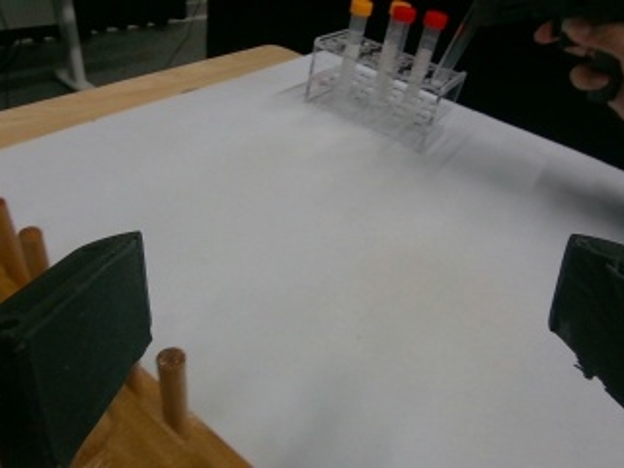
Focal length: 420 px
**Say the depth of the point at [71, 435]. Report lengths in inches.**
approx. 2.5 inches

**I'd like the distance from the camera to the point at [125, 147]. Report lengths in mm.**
approx. 371 millimeters

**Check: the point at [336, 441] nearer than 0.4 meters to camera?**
yes

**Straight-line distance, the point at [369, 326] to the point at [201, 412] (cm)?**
approx. 11.3 centimeters

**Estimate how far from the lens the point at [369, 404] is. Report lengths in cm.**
approx. 22.9 centimeters

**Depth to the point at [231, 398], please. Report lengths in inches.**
approx. 8.6 inches

